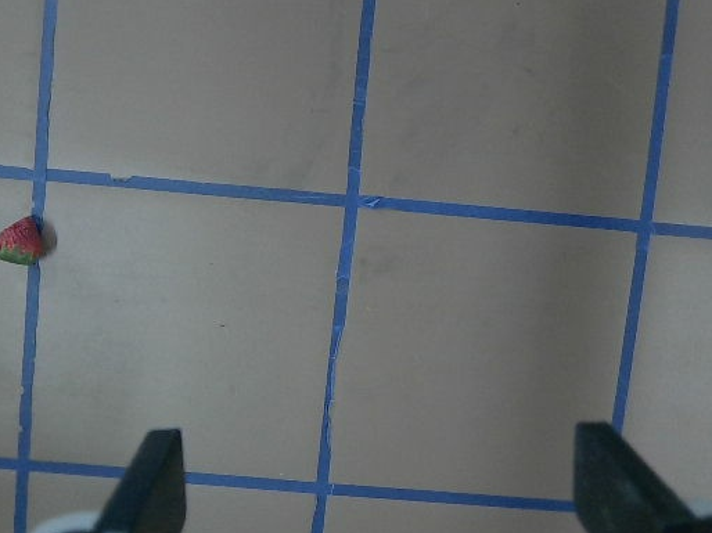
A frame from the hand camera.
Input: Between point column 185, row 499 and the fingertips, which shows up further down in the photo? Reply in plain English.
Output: In the photo, point column 185, row 499 appears further down.
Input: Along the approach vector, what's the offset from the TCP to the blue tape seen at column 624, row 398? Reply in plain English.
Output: About 354 millimeters.
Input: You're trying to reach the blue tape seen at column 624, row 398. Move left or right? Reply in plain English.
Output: From what I can see, right.
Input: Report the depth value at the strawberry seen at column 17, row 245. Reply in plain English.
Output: The camera is 473 millimeters from the strawberry seen at column 17, row 245.
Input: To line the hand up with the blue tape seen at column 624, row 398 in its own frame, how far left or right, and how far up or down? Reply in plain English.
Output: Aligning the claw with the blue tape seen at column 624, row 398 in the tool frame takes 227 millimeters right and 133 millimeters down.
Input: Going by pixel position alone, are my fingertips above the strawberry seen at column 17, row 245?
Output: No.
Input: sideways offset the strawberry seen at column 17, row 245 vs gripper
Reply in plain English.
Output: I'd say 243 millimeters left.
